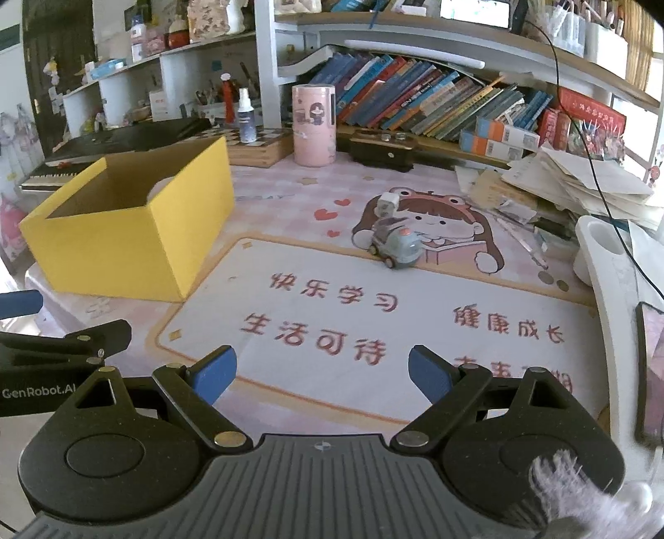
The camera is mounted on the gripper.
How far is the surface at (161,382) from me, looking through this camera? 7.7 centimetres
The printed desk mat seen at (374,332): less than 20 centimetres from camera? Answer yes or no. No
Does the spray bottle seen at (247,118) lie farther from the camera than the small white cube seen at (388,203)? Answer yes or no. Yes
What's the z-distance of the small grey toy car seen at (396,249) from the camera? 33.7 centimetres
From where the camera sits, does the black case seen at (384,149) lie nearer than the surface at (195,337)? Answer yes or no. No
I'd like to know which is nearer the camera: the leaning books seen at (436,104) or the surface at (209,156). The surface at (209,156)
